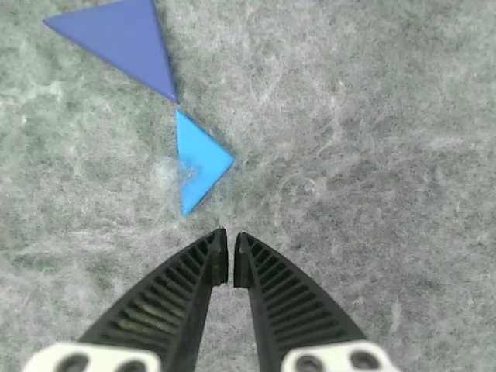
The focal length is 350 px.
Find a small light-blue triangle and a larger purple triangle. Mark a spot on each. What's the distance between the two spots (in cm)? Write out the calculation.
Small light-blue triangle: at (200, 162), depth ≈ 15.7 cm
Larger purple triangle: at (125, 39), depth ≈ 15.4 cm
Offset across the image ≈ 6.3 cm
Depth offset = 15.7 - 15.4 = 0.3 cm
Total distance = √(offset across the image² + depth offset²) = √(6.3² + 0.3²) = 6.3 cm
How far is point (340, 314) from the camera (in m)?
0.09
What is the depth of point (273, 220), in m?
0.16
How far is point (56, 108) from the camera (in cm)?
16.1
